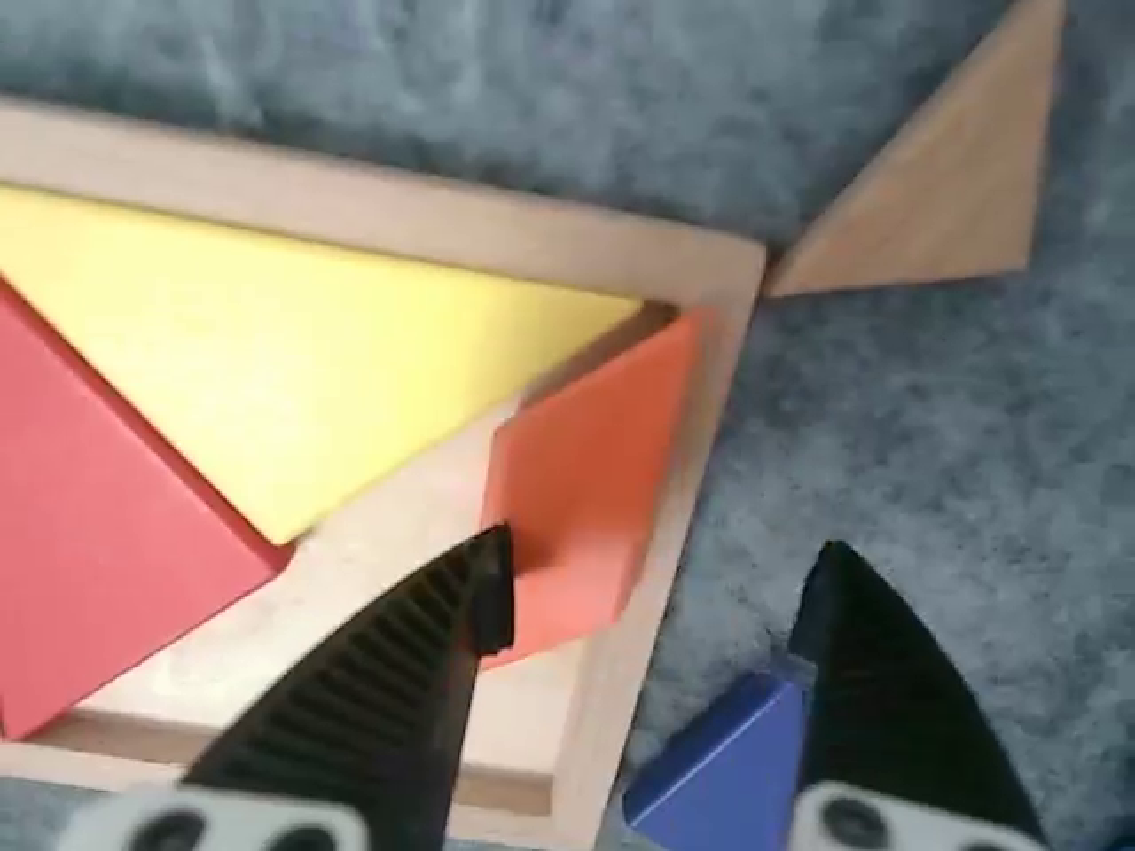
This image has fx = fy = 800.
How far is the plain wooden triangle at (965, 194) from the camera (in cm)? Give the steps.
Physical span ≈ 2.3 cm
Edge pixels: (898, 132), (1030, 253)
Apparent span = √((1030 − 898)² + (253 − 132)²) = 179 px
Depth = focal length × physical span / apparent span = 800 × 2.3 / 179 = 10.3 cm
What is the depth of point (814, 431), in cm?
12.4
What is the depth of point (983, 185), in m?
0.101
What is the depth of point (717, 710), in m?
0.146
